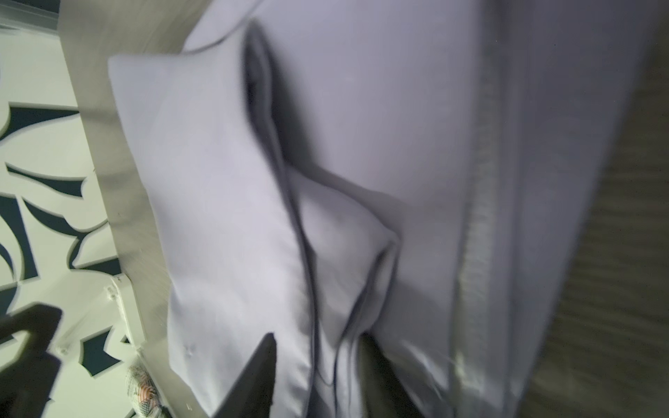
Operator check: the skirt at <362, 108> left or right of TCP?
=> I'm going with right.
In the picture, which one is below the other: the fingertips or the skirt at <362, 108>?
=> In the picture, the fingertips are below the skirt at <362, 108>.
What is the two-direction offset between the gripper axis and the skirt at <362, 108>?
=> The gripper should go 1.1 centimeters right and 8.2 centimeters up.
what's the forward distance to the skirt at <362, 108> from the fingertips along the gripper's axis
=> 1.0 centimeters.
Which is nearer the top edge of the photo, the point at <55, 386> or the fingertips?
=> The fingertips are closer to the top edge than the point at <55, 386>.
